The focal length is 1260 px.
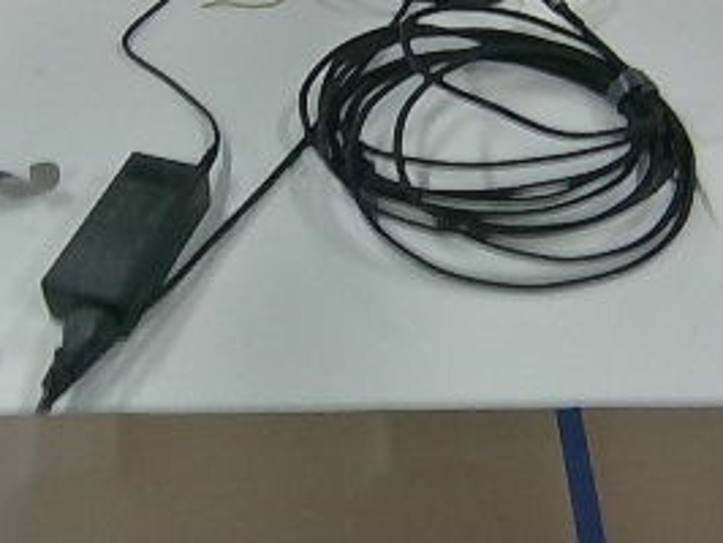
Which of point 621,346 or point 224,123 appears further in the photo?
point 224,123

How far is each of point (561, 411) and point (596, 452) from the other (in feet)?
0.073

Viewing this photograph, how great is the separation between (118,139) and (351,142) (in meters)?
0.139

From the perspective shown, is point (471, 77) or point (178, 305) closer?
point (178, 305)

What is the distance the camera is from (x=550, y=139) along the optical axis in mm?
723

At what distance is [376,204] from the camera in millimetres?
689

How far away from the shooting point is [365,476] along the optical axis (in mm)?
485

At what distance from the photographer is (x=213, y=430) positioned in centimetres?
50.0

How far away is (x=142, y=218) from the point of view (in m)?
0.650

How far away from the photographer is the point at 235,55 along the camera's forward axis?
0.792m

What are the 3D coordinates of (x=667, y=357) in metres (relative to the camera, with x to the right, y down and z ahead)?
(0.148, 0.041, 0.618)

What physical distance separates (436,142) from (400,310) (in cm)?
12.5

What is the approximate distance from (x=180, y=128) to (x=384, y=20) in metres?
0.161

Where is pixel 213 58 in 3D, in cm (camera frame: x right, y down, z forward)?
(-9.3, -13.5, 79.0)

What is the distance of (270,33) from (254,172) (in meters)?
0.133

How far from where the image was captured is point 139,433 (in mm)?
500

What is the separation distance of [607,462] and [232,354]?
8.34 inches

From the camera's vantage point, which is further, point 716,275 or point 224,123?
point 224,123

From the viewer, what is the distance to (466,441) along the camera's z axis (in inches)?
19.46

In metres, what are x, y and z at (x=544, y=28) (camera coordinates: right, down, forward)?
(0.117, -0.155, 0.797)

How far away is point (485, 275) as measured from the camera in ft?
2.146
